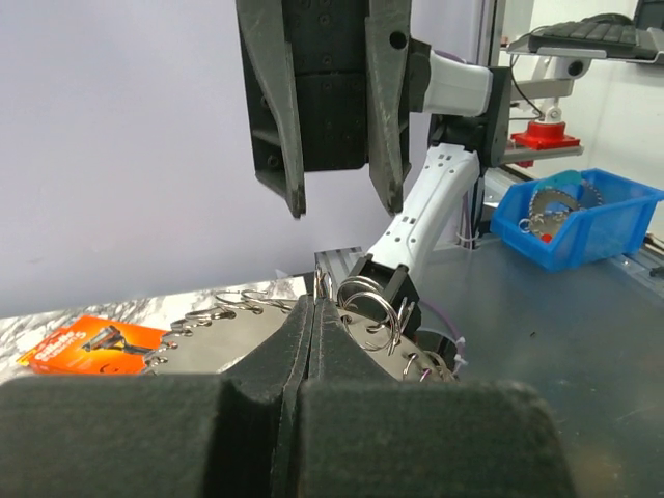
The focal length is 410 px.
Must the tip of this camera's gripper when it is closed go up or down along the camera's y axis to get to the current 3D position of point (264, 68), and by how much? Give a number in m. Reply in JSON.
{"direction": "up", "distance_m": 0.097}

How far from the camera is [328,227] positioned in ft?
2.499

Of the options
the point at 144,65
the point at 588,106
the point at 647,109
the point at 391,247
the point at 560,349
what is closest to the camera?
the point at 391,247

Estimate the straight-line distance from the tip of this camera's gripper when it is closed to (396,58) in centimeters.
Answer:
11.2

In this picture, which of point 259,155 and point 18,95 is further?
point 18,95

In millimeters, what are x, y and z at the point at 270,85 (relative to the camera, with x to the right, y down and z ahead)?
(-27, -70, 168)

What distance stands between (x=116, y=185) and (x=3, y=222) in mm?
192

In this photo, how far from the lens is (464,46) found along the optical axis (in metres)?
0.646

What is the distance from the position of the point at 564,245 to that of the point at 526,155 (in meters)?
0.694

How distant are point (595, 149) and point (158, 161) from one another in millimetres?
2769

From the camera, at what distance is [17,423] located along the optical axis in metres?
0.031

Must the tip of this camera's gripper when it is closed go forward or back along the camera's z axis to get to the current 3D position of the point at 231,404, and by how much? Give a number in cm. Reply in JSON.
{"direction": "back", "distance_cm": 11.0}

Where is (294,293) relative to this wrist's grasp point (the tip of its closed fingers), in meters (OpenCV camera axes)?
(-0.063, 0.048, 0.547)

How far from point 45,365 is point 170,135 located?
37.3cm

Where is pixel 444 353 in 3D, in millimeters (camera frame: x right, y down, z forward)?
(148, 134, 547)

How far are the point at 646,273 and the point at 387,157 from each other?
0.736 metres

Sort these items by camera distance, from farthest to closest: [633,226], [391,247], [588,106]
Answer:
[588,106]
[633,226]
[391,247]

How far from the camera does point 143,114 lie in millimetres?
611

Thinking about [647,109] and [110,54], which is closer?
[110,54]

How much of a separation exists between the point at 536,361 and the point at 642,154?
2359 millimetres

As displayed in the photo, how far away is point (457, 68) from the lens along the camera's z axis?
418 millimetres

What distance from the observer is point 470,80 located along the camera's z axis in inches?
17.54

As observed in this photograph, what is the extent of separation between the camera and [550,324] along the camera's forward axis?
58.7 cm

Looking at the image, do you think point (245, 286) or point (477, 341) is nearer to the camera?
point (477, 341)

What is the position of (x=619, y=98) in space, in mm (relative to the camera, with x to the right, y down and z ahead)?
(1667, -911, 2348)

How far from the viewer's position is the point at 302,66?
201mm

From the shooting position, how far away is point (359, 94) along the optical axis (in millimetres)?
209
